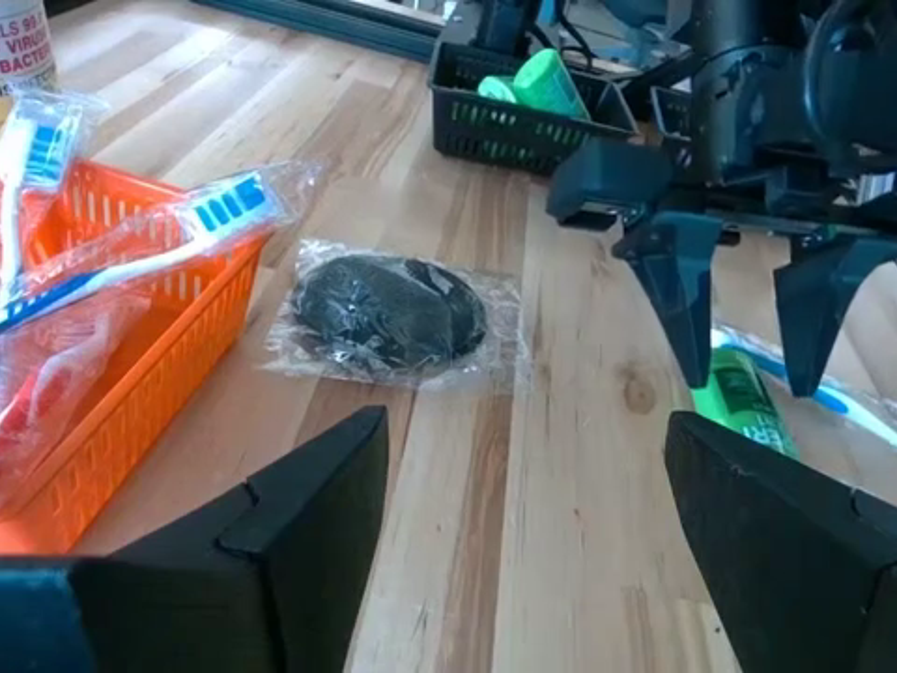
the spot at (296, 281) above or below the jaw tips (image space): above
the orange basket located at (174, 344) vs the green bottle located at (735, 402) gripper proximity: orange basket
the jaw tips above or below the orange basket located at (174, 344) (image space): below
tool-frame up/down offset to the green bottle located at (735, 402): down: 7.0 cm
